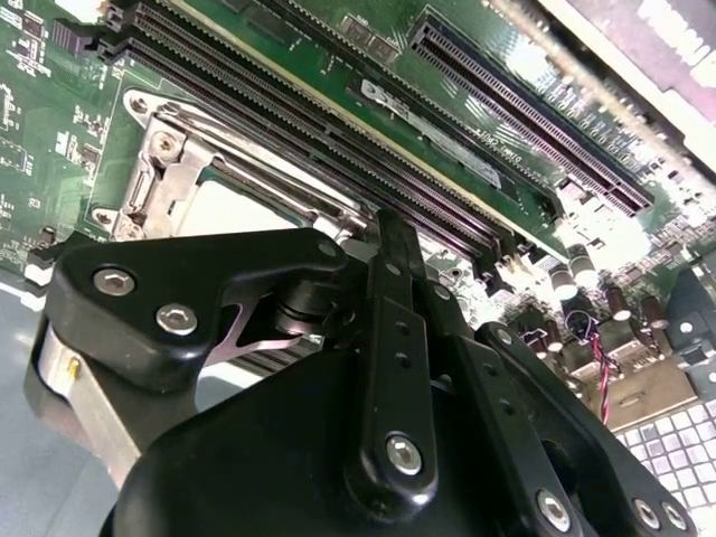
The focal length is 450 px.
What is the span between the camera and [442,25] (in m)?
0.108

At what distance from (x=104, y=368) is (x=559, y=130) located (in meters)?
0.121

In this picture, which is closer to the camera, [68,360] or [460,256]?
[68,360]

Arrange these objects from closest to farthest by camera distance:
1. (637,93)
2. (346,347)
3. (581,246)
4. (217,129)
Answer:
(637,93) < (346,347) < (217,129) < (581,246)

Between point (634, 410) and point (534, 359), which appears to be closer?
point (534, 359)

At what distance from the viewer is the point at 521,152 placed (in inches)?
5.42

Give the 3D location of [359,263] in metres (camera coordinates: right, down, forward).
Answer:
(0.001, -0.001, 0.121)

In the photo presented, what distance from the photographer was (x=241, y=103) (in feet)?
0.434

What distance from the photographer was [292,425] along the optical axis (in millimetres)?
67

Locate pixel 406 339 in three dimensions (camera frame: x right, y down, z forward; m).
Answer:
(0.010, 0.014, 0.088)

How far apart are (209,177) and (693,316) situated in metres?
0.181

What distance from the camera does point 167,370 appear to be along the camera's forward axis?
6.8cm

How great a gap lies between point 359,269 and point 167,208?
0.268 ft

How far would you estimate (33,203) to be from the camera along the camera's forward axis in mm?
171

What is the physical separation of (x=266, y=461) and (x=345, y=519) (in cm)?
1.3

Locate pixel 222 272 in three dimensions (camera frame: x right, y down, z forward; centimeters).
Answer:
(-2.6, 0.1, 8.7)

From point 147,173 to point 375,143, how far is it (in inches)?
3.06

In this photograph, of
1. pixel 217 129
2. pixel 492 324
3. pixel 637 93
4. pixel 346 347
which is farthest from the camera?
pixel 217 129

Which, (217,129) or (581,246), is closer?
(217,129)

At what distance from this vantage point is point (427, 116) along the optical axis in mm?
125

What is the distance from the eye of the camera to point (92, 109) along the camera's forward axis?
142 mm

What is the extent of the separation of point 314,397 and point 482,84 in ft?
0.292

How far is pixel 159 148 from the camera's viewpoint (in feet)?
0.466
